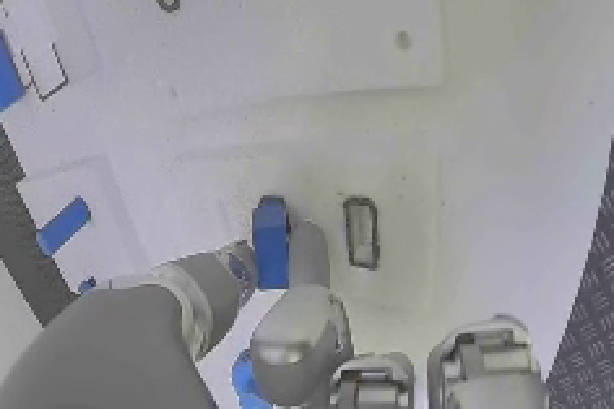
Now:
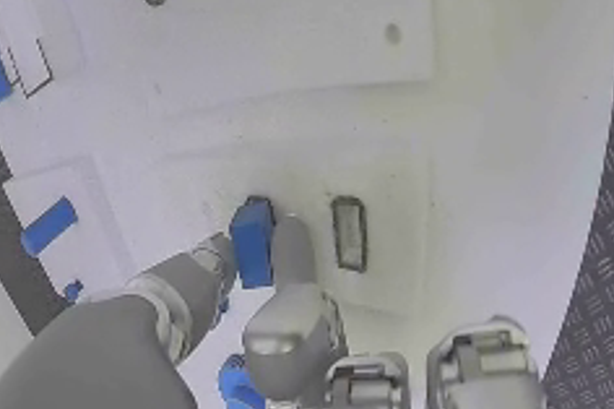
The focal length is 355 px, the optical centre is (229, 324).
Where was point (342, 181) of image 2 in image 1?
[354, 181]
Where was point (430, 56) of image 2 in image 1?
[439, 61]
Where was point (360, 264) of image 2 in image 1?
[371, 262]
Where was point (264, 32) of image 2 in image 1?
[277, 38]
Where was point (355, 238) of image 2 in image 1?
[366, 237]
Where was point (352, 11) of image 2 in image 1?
[363, 18]
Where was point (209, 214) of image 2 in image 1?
[224, 214]
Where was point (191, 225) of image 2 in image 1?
[206, 223]
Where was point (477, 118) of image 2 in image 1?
[485, 121]
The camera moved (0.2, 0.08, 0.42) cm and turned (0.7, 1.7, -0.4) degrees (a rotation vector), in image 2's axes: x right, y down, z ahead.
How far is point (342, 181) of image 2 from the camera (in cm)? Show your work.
Match in image 1: (354, 181)
Lens distortion: too large to triangulate
Depth ≈ 11.0 cm
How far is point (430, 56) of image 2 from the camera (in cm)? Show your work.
Match in image 1: (439, 61)
Lens distortion: too large to triangulate
Depth ≈ 7.3 cm
